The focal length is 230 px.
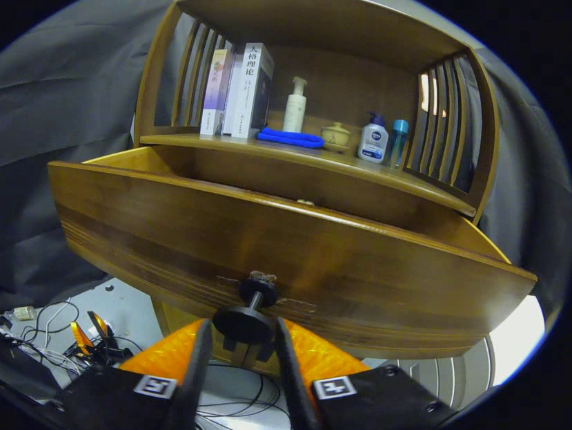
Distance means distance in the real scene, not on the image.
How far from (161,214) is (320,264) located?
11.0 cm

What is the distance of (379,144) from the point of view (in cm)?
47.1

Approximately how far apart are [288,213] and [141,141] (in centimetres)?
30.5

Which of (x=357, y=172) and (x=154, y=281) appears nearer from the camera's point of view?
(x=154, y=281)

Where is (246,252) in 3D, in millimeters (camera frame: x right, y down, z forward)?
(-24, 26, 135)

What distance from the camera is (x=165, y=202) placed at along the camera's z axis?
13.1 centimetres

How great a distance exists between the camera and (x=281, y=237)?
0.412 ft

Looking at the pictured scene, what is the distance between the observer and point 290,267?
13.3cm

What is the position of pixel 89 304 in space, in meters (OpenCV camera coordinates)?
(-0.806, 0.417, 0.600)

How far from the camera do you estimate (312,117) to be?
1.816 ft

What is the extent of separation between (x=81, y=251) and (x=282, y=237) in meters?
0.245

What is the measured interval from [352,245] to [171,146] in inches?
13.27

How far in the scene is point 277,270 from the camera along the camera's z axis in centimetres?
13.6

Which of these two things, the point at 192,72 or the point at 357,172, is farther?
the point at 192,72

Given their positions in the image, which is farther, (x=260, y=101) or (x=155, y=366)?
(x=260, y=101)

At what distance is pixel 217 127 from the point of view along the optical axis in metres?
0.412

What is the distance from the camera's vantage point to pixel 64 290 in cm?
56.7

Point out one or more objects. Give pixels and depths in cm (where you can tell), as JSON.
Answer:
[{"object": "cabinet", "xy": [312, 24]}, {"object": "knob", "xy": [245, 321]}, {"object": "countertop", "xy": [312, 157], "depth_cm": 26.6}, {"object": "blue cloth", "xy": [290, 137], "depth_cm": 42.9}]
